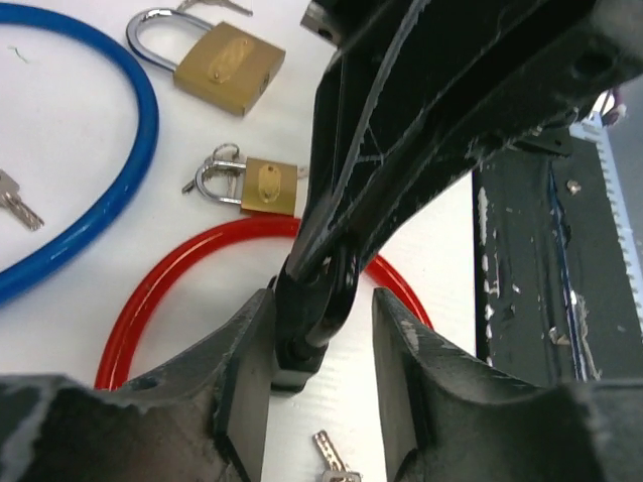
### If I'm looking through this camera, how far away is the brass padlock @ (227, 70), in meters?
0.280 m

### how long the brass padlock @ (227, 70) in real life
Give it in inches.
4.1 in

